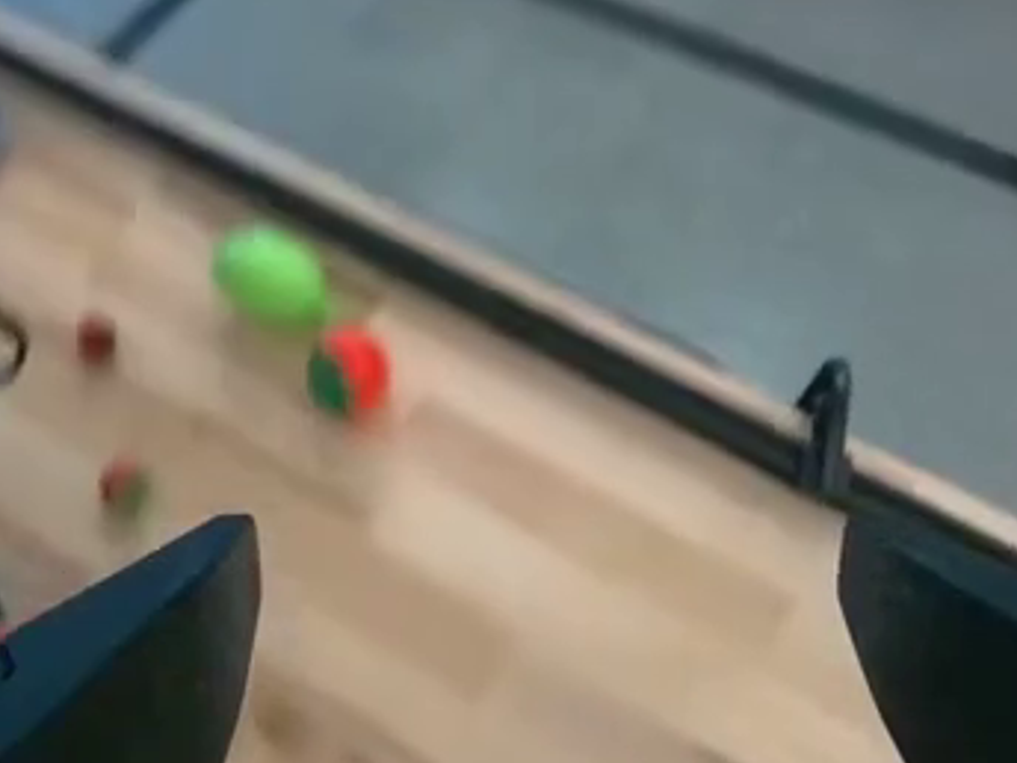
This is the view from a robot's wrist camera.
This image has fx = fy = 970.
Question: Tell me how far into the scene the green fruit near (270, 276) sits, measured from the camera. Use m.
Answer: 0.532

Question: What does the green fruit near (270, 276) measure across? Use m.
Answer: 0.060

